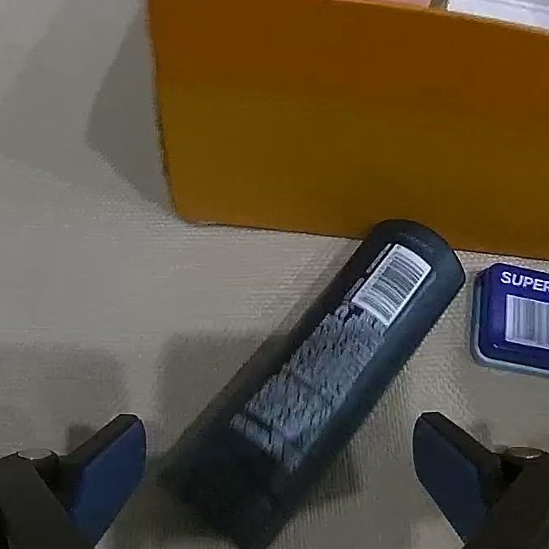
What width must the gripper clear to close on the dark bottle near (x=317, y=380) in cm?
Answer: 3.8 centimeters
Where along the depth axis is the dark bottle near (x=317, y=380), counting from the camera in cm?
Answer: 19.6 centimeters
